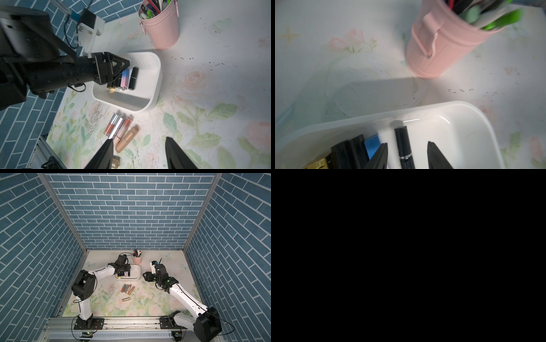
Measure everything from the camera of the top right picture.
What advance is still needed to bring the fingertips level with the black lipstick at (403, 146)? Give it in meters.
0.031 m
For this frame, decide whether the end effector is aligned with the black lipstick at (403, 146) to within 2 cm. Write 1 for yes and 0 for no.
0
